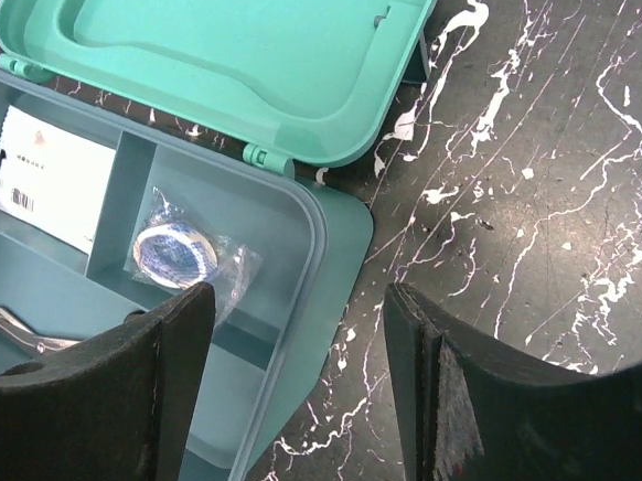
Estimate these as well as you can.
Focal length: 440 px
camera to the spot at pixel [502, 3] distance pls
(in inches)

It's about 10.1 inches away.

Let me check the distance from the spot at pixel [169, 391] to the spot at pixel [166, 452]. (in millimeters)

Straight line: 14 millimeters.

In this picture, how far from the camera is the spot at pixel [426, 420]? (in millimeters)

96 millimeters, roughly.

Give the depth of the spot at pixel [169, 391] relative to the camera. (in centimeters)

Roughly 10.0 centimeters from the viewpoint.

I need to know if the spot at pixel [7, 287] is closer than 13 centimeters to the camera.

Nope.

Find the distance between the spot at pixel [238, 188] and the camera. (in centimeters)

The depth is 20.4 centimeters.

